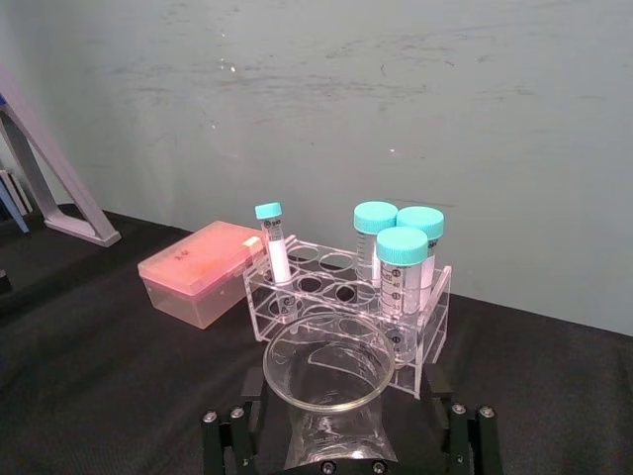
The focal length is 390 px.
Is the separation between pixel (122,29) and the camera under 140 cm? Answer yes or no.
Yes.
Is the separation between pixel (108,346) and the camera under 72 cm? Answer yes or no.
Yes.
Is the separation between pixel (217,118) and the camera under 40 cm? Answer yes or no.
No.
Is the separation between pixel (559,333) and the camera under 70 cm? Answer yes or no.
Yes.
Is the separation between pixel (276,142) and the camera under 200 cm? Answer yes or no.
Yes.
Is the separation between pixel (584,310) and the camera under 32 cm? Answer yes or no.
No.
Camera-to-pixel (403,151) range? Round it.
65 cm.
